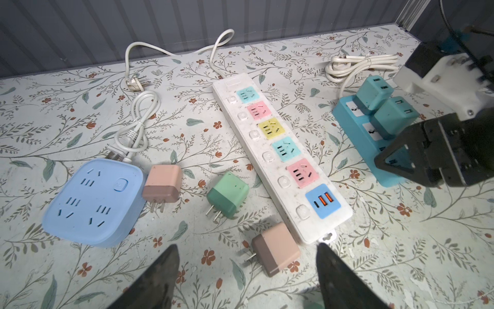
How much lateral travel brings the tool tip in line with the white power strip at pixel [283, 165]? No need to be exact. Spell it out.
five centimetres to the right
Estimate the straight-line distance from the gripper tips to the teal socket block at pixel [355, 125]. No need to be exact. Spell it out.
twenty-eight centimetres
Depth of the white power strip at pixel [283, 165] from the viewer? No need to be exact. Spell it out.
twenty-five centimetres
